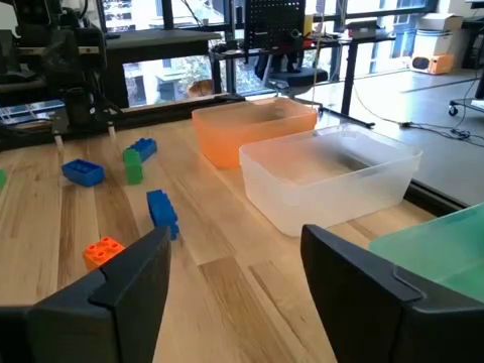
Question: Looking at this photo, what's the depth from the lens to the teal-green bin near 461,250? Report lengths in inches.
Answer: Around 11.3 inches.

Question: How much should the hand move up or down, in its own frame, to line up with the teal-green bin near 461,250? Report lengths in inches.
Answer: Down 4.0 inches.

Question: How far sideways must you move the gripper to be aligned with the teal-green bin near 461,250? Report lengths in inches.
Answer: Right 8.3 inches.

